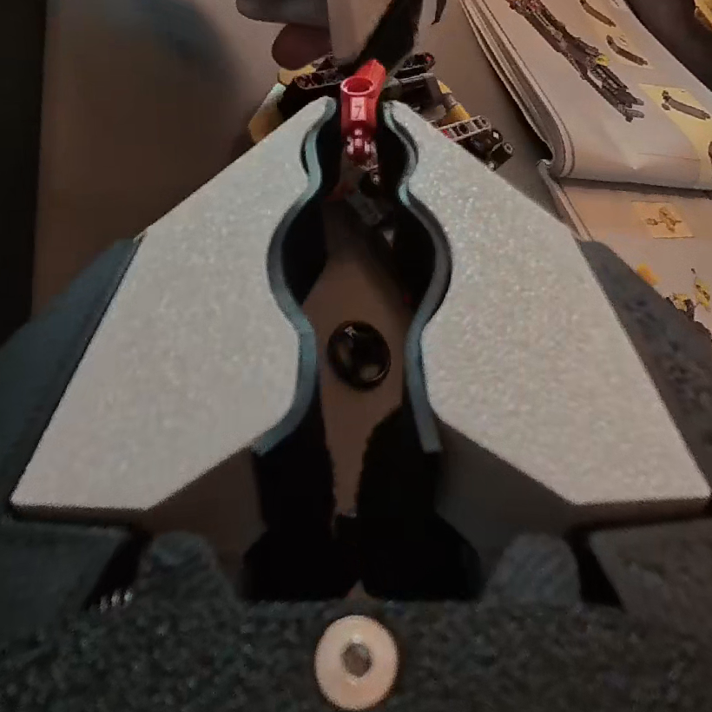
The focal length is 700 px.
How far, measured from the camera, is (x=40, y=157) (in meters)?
0.212

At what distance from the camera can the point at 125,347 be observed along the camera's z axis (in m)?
0.082

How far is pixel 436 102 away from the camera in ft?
0.943

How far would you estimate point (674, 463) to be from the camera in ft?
0.234

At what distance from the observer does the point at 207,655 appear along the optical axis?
0.057 meters

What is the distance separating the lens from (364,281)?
0.860 feet
